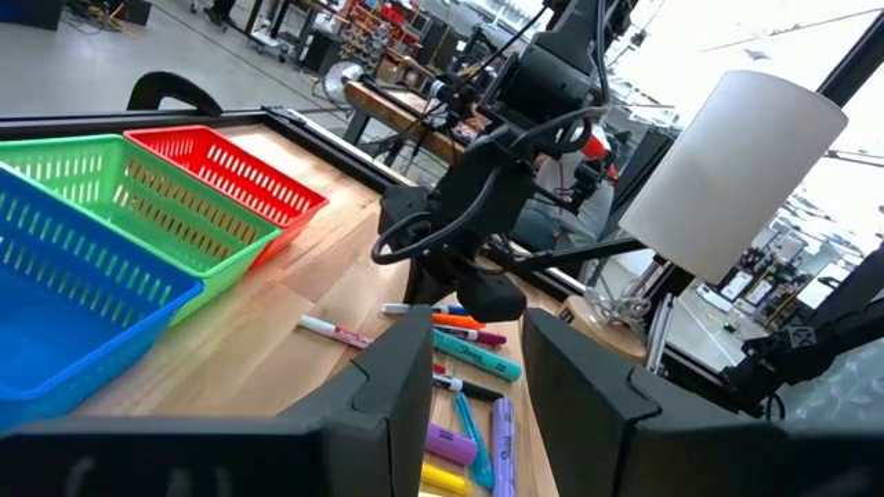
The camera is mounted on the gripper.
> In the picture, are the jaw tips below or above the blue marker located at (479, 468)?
above
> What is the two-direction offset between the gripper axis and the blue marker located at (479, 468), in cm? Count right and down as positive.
[1.5, 20.6]
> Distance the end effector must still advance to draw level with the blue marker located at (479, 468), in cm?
15.7
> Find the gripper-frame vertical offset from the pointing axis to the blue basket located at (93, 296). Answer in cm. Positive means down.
6.1
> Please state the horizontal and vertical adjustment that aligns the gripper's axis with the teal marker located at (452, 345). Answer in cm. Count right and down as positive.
[-0.4, 18.5]
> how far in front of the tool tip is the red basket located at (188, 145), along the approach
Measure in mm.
356
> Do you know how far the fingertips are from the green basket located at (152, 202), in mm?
362
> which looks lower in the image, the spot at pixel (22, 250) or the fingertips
the fingertips
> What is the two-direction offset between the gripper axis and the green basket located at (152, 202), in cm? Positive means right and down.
[-25.1, 3.0]
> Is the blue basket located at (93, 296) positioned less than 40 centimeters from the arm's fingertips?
yep
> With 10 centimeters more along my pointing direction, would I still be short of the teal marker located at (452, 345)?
yep
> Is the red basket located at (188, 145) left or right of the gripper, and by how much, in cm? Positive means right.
-26.8
